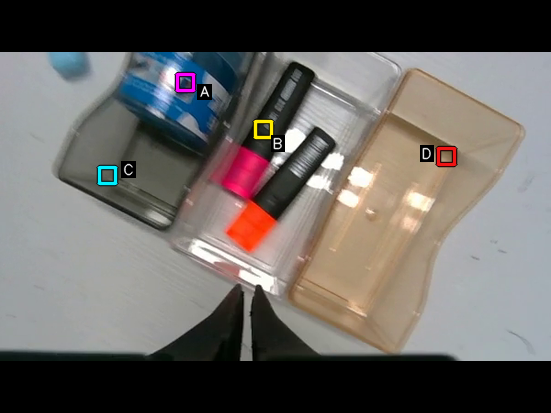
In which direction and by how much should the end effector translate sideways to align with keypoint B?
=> 0.2 inches right
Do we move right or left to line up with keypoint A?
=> Left
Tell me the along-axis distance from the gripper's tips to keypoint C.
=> About 5.5 inches
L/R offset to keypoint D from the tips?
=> 5.8 inches right
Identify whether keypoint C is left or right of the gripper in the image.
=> Left
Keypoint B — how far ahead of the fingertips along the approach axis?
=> About 5.9 inches
